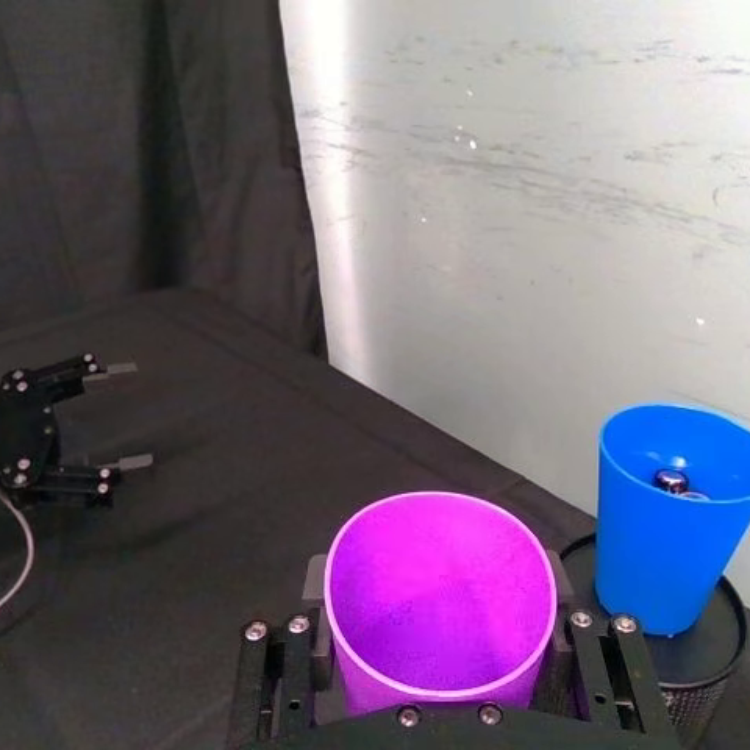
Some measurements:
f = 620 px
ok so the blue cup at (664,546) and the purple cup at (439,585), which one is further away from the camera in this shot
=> blue cup
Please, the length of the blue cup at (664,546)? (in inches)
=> 3.7
